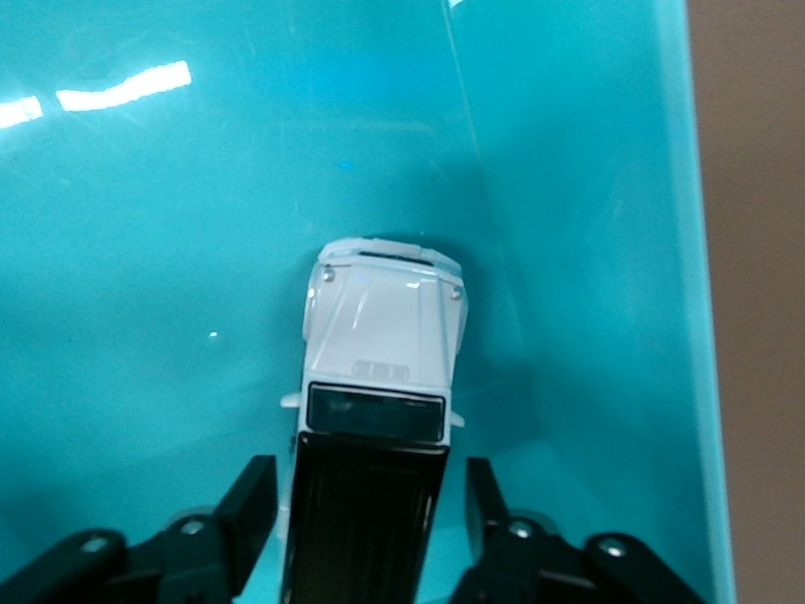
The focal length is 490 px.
> Distance between end-effector fingertips and the white jeep toy seen at (377,376) (inches)?
Around 1.7 in, I'd say.
